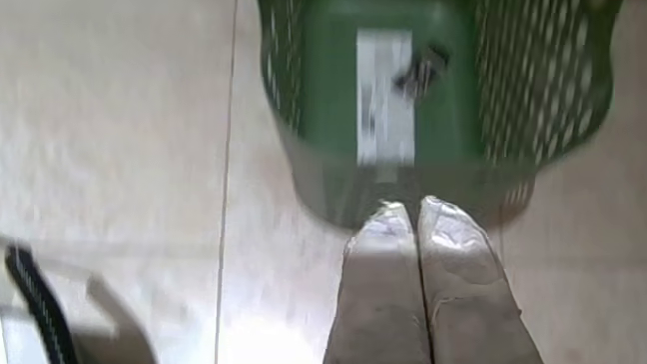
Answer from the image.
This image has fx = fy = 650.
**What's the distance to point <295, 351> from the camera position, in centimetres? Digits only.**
72.2

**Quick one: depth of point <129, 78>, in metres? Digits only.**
0.828

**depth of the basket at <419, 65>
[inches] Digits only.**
32.9

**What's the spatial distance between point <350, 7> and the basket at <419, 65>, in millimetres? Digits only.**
115

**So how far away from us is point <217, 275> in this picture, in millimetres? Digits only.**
746

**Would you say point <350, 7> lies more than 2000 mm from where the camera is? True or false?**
false

